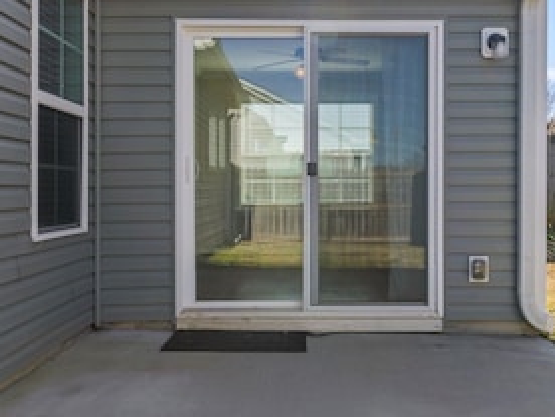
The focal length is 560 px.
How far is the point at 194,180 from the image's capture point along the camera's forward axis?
3.75 meters

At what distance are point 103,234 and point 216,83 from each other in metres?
1.24

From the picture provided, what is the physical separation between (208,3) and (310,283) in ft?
6.41

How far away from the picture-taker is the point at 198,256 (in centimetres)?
378

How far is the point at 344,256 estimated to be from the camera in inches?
146

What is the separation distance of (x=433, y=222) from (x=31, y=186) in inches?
94.4

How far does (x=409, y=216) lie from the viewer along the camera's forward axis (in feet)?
12.1

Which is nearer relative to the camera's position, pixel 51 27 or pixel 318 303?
pixel 51 27

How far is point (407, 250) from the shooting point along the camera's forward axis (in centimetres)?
369

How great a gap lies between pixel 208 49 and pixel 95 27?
0.73 metres

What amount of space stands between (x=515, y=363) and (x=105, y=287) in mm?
2562

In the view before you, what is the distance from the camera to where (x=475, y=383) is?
2.77 meters

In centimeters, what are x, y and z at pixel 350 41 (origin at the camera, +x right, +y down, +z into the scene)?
(49, -110, 361)

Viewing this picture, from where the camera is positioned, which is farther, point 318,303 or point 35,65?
point 318,303

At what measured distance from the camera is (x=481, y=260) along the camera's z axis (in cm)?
359

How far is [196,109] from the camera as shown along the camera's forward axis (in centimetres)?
372

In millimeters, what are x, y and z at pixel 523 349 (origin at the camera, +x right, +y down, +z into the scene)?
(1481, 838, 3299)

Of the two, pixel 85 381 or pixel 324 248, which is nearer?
pixel 85 381

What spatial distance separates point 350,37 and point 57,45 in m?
1.79

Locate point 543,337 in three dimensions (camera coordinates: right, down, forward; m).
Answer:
(1.72, 0.82, 3.54)

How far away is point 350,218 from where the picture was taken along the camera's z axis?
3699mm
